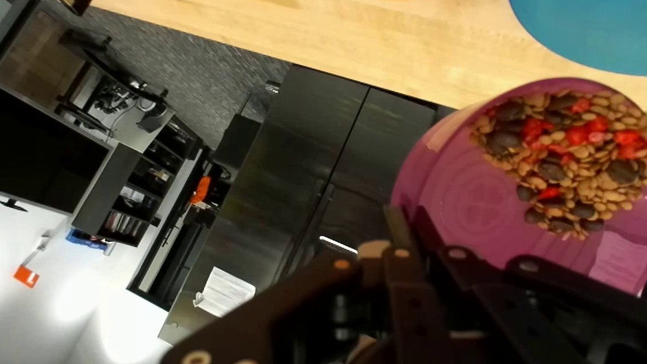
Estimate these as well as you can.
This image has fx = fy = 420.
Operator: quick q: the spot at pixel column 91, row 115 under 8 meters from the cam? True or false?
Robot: True.
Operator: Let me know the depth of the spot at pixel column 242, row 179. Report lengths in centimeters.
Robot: Roughly 241 centimeters from the viewpoint.
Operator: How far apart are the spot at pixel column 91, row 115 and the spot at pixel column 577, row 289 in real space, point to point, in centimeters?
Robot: Looks like 541 centimeters.
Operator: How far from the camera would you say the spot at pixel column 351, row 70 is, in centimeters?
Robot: The depth is 42 centimeters.
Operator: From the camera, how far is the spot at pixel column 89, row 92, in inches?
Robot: That's 187 inches.
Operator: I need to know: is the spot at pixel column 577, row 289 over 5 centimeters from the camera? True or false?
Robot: True.
